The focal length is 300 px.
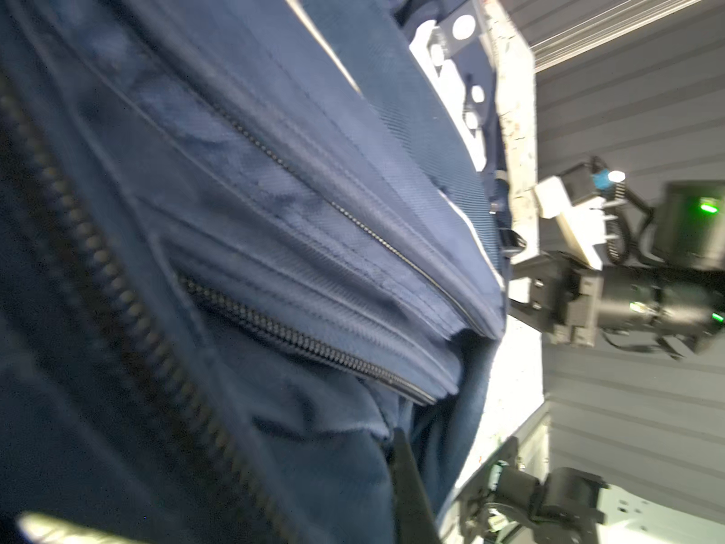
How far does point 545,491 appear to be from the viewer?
15.45 inches

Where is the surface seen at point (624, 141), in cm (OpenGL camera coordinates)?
(52.0, 24.2, -56.9)

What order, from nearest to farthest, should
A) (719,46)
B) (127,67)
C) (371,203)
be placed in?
(127,67), (371,203), (719,46)

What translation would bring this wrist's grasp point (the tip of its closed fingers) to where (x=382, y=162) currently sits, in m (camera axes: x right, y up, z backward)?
(0.001, 0.084, -0.003)

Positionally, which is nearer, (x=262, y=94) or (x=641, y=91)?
(x=262, y=94)

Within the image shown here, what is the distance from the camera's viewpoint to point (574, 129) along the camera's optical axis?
24.88 inches

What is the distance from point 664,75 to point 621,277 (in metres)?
0.552

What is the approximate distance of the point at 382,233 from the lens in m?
0.100

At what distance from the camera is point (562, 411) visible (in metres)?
0.668

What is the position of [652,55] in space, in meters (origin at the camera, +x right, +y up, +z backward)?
(0.543, 0.378, -0.533)

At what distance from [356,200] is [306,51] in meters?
0.038

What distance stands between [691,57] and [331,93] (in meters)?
0.775

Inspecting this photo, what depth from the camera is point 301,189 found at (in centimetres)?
8.7

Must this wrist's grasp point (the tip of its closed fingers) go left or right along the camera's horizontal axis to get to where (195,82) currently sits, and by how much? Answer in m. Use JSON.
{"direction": "left", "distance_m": 0.042}

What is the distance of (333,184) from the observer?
0.088 metres

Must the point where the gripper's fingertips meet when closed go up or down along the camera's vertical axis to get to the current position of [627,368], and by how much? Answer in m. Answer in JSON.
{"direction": "down", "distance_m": 0.130}

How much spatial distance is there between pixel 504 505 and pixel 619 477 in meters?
0.375

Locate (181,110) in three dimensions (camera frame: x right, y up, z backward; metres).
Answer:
(-0.040, 0.034, -0.071)

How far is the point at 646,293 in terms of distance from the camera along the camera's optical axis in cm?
24.1

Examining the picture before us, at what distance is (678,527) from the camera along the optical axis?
30.5 cm

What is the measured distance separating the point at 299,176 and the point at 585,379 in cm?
78.3

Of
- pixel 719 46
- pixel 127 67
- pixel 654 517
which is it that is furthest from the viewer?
pixel 719 46

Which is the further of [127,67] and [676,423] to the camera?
[676,423]

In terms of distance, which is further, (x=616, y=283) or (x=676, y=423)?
(x=676, y=423)

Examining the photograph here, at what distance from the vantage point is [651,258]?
255 mm

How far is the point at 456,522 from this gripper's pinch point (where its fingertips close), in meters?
0.412

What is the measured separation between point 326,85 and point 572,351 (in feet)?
2.535
